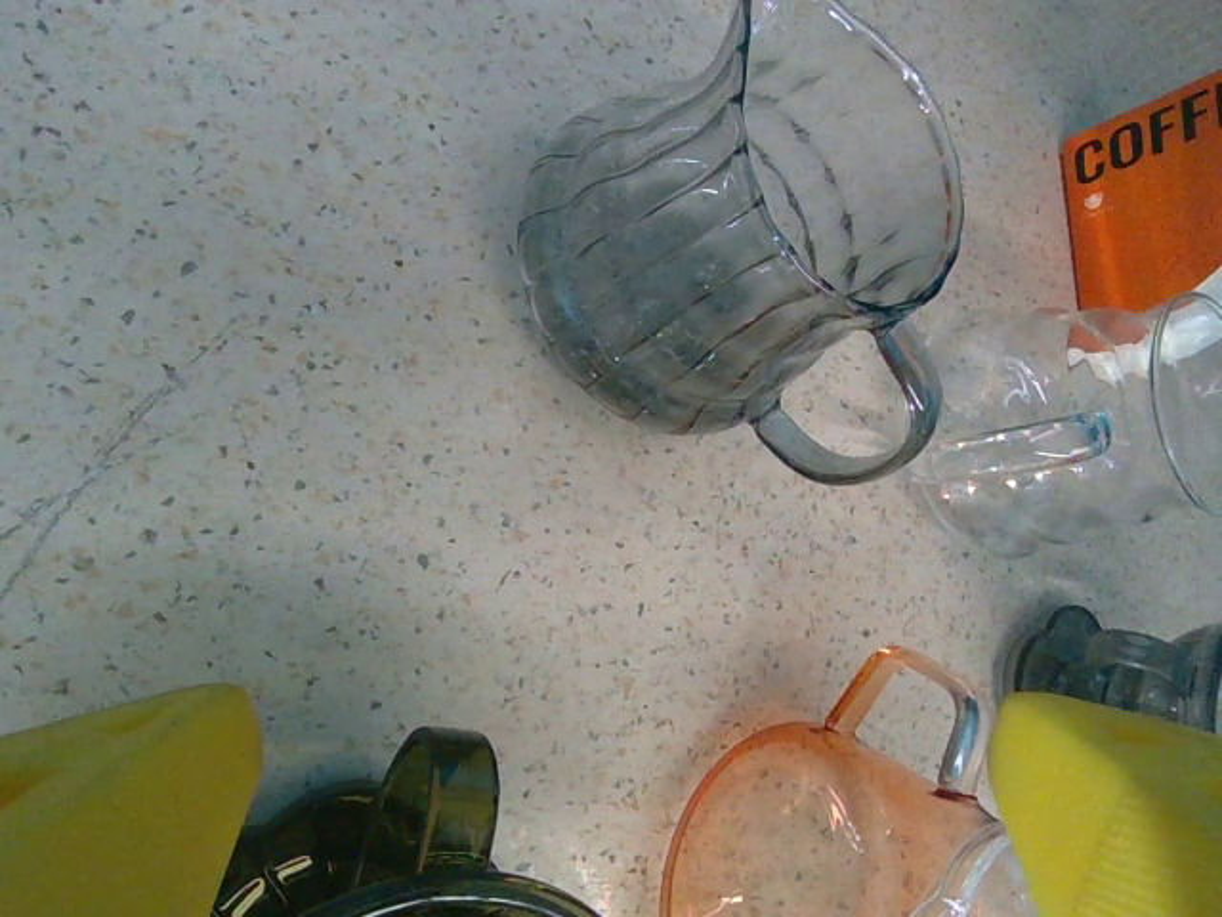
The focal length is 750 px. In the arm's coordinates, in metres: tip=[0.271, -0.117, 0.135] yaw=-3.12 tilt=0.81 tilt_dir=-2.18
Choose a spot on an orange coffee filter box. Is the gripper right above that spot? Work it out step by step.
Orange coffee filter box: at (1142, 172)
Where the gripper would land: (379, 646)
Gap right in the image ≈ 0.347 m
Gap up in the image ≈ 0.215 m
Image right, in the arm's axes = (cos(yaw), sin(yaw)) = (cos(-3.12), sin(-3.12)) = (-1.000, -0.022)
Image up, in the arm's axes = (-sin(yaw), cos(yaw)) = (0.022, -1.000)
Move = gap right × image right + gap up × image up = 0.347 × (-1.000, -0.022) + 0.215 × (0.022, -1.000) = (-0.342, -0.223) m
New position = tip + move = (0.271, -0.117) + (-0.342, -0.223) = (-0.071, -0.340) m
Distance to move = √((-0.342)² + (-0.223)²) = 0.408 m
Lined up (within 0.02 m)? 0.408 ≥ 0.02, so no
